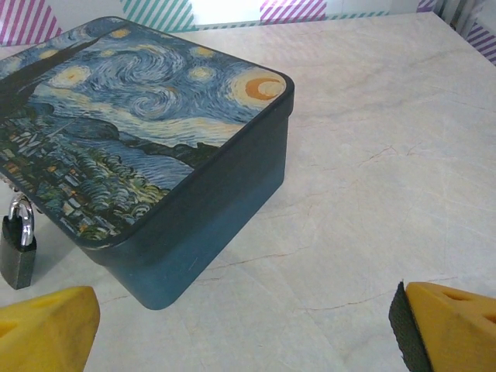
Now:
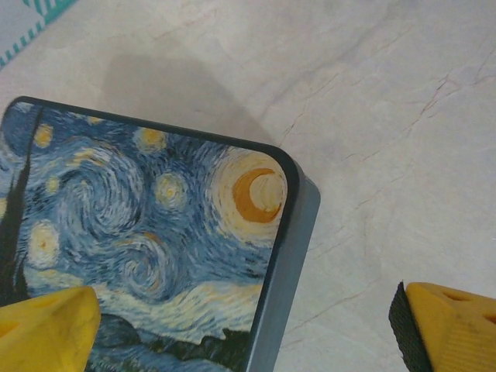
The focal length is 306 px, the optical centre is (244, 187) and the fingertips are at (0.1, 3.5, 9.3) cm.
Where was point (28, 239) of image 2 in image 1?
[58, 72]
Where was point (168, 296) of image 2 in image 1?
[163, 118]
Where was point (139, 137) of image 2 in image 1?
[194, 49]
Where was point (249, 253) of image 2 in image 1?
[243, 110]
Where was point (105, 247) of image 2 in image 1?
[127, 87]
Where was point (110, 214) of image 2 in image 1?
[145, 74]
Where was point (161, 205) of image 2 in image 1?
[190, 78]
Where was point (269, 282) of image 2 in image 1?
[249, 127]
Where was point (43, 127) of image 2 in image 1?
[122, 30]
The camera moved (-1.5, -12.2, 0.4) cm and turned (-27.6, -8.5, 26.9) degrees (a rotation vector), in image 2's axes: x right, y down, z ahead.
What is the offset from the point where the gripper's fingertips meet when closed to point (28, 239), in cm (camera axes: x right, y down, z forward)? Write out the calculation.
In image 1: (58, 72)
Lens distortion: small
Without the rotation = (58, 72) rotated by (27.6, 8.5, -26.9) degrees = (4, 1)
Shift in y = 1 - 239 = -238 px
Pixels from centre = 1 - 187 = -186 px
Depth = (focal length * move down - pixels from centre * move ahead) / shift = (306 * (-12.2) - (-186) * 0.4) / (-238) = (-3733.2 - (-74.4)) / (-238) = -3658.8 / (-238) = 15.4 cm
Right of the camera ~ -11.0 cm
Down from the camera ~ 2.7 cm
From the fingertips = (right, down, depth) - fingertips = (-11.0, 2.7, 15.4) - (0.1, 3.5, 9.3) = (-11.1, -0.8, 6.1) cm
Between the fingers? no
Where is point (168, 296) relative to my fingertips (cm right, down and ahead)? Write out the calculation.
In image 1: (163, 118)
Lens distortion: small
Without the rotation = (163, 118) rotated by (27.6, 8.5, -26.9) degrees = (132, -11)
Shift in y = -11 - 296 = -307 px
Pixels from centre = -11 - 187 = -198 px
Depth = (focal length * move down - pixels from centre * move ahead) / shift = (306 * (-12.2) - (-198) * 0.4) / (-307) = (-3733.2 - (-79.2)) / (-307) = -3654 / (-307) = 11.9 cm
Right of the camera = (x - centre x) * depth / focal length = (168 - 244) * 11.9 / 306 = -3.0 cm
Down from the camera = (y - centre y) * depth / focal length = (296 - 187) * 11.9 / 306 = 4.2 cm
From the fingertips = (right, down, depth) - fingertips = (-3.0, 4.2, 11.9) - (0.1, 3.5, 9.3) = (-3.1, 0.7, 2.6) cm
Between the fingers? no
